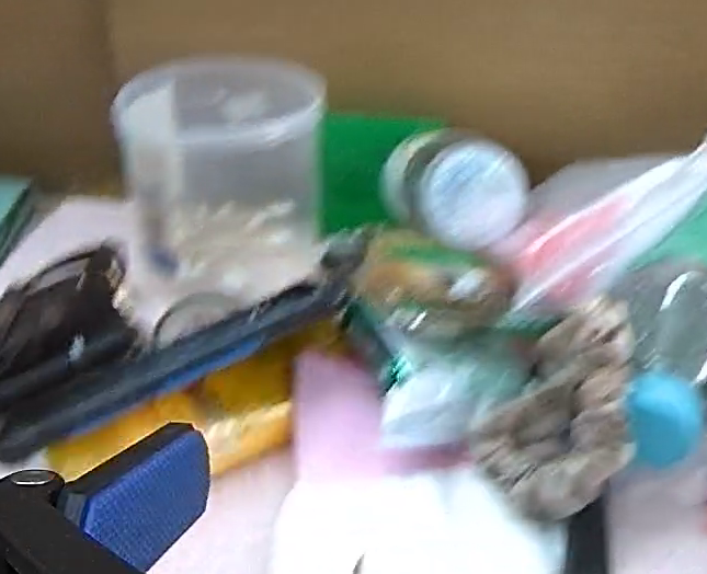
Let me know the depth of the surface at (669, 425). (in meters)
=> The surface at (669, 425) sits about 0.246 m away.
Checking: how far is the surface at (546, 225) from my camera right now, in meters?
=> Its depth is about 0.288 m.
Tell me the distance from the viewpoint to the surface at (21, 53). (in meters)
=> Close to 0.405 m.
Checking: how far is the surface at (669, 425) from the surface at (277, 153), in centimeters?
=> About 18.6 cm apart.
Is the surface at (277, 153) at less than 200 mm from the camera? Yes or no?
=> No
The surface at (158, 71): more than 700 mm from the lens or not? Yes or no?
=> No
